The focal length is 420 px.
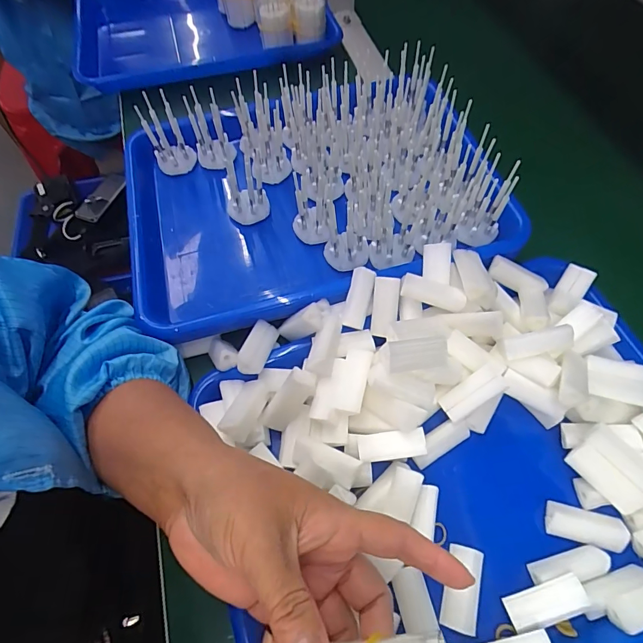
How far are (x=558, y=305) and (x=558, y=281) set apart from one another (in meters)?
0.027

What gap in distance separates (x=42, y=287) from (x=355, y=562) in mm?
262

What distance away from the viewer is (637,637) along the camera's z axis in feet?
0.745

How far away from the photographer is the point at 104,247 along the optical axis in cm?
80.7

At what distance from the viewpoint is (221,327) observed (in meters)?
0.327

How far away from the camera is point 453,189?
374 mm

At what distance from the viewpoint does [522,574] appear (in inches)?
10.47

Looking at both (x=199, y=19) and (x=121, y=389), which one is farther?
(x=199, y=19)

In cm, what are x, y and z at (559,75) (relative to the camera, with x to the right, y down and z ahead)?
(69.4, -71.6, 120.8)

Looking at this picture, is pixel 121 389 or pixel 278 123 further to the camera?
pixel 278 123

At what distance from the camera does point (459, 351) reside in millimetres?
304

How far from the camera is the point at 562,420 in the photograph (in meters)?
0.298

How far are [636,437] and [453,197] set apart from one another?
23.3 cm

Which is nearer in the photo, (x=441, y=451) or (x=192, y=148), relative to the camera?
(x=441, y=451)

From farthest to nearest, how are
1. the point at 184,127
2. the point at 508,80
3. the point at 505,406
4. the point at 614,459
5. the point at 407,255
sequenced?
the point at 508,80 → the point at 184,127 → the point at 407,255 → the point at 505,406 → the point at 614,459

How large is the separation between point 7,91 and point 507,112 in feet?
4.144

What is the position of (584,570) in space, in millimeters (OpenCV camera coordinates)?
(163, 153, 256)

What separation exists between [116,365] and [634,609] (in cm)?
34.5

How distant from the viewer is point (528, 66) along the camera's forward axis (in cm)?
120.8

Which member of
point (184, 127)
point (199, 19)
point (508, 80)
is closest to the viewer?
point (184, 127)

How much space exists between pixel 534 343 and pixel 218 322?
0.759 ft

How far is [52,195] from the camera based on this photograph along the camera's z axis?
0.843m

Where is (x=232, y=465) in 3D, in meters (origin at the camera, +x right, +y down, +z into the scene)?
(-0.045, 0.073, 0.209)
